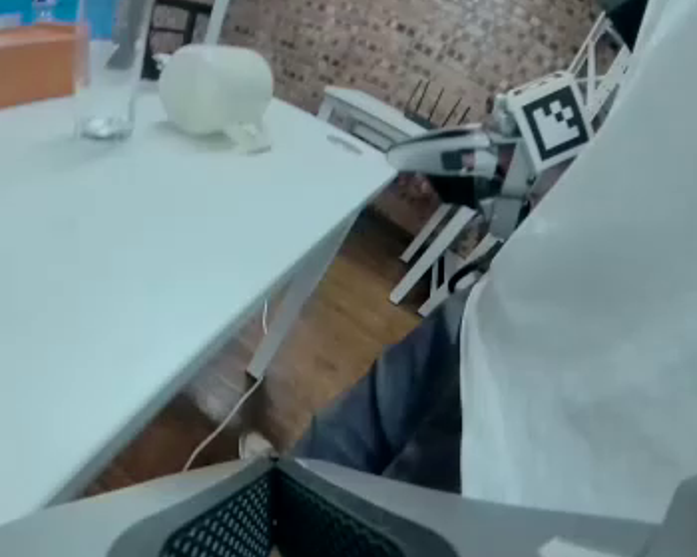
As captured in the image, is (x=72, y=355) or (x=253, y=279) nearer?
(x=72, y=355)

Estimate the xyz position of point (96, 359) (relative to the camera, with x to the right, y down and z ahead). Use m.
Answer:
(-0.106, 0.034, 0.096)

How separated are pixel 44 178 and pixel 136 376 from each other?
0.595 feet

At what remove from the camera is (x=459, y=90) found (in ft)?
5.793

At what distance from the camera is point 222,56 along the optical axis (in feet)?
0.838

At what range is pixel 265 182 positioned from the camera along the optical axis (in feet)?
0.911

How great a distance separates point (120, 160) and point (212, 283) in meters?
0.157

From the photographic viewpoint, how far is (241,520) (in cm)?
6.9

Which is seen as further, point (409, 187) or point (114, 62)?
point (409, 187)

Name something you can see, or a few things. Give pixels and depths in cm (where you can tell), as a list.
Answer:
- cream ribbed mug [214,92]: 27.8 cm
- clear glass [114,60]

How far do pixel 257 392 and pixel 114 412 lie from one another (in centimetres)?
95.9

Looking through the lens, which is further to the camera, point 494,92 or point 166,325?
point 494,92

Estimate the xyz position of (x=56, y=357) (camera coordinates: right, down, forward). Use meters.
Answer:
(-0.121, 0.032, 0.085)

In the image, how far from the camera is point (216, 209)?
0.209 metres

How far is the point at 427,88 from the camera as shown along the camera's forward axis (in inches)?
71.50

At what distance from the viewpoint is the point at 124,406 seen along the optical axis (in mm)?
91

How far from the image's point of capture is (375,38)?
173.6cm

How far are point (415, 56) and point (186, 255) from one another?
2.174 m
